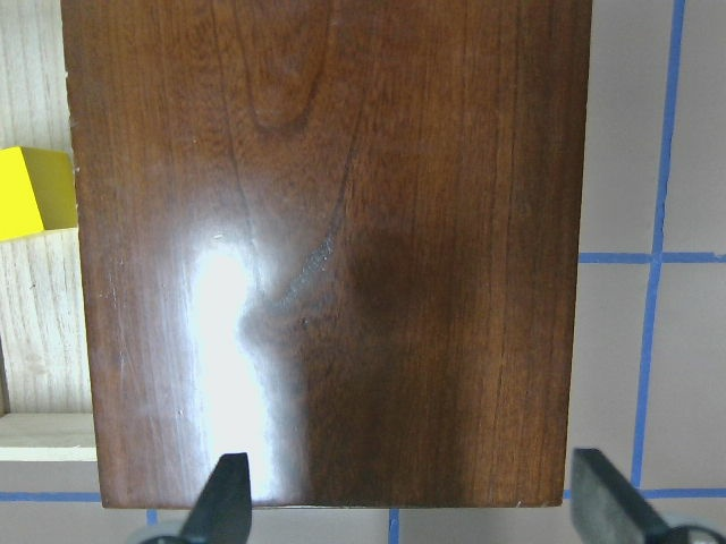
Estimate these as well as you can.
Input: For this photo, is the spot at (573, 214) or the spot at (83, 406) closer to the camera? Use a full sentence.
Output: Between the spot at (83, 406) and the spot at (573, 214), the nearer to the camera turns out to be the spot at (573, 214).
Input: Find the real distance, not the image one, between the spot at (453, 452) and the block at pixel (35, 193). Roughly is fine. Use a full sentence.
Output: The Euclidean distance from the spot at (453, 452) to the block at pixel (35, 193) measures 28 cm.
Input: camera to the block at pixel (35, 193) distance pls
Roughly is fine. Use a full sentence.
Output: Relative to the camera, the block at pixel (35, 193) sits at a depth of 31 cm.
